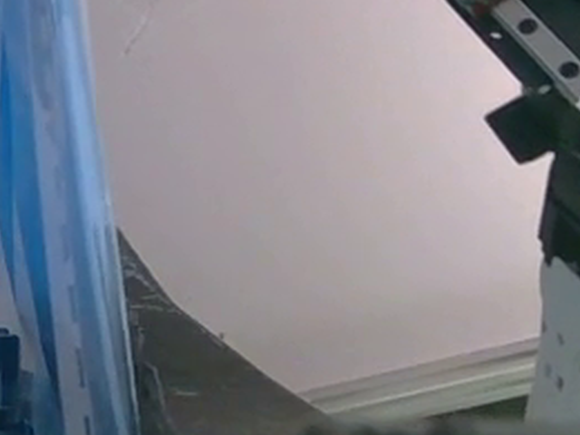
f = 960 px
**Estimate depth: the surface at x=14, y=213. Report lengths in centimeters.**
8.3 cm

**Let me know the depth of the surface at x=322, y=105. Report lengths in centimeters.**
76.0 cm

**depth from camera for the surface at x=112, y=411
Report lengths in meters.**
0.079 m

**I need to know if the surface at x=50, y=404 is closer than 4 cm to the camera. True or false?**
false

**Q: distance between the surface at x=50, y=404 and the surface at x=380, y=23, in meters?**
0.683 m

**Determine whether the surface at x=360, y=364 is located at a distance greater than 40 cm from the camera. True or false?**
true

